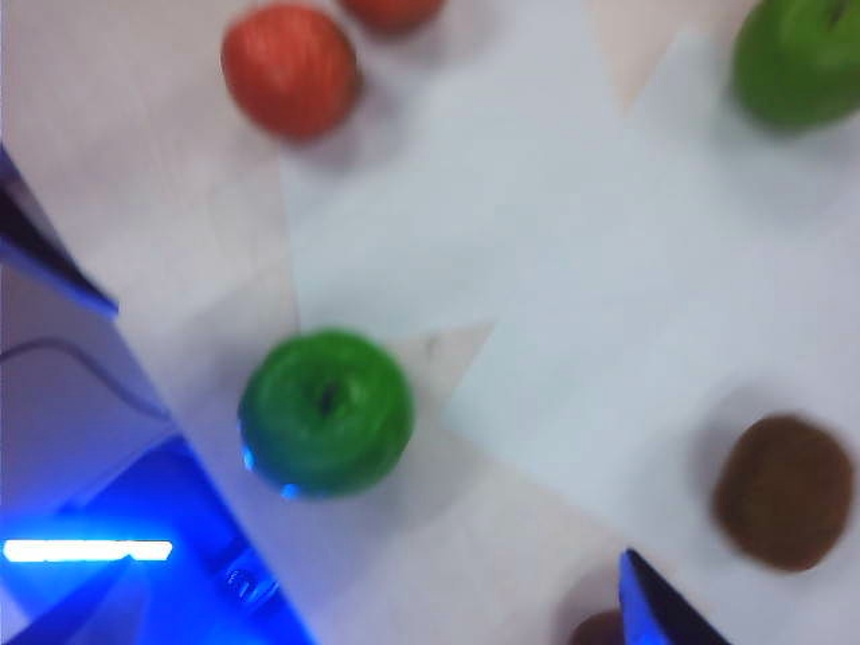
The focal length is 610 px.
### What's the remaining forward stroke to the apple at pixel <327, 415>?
around 5.4 in

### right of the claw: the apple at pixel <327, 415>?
no

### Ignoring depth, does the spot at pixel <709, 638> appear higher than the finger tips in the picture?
no

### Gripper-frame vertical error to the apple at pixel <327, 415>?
down by 3.5 in

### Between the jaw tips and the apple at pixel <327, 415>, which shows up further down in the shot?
the jaw tips

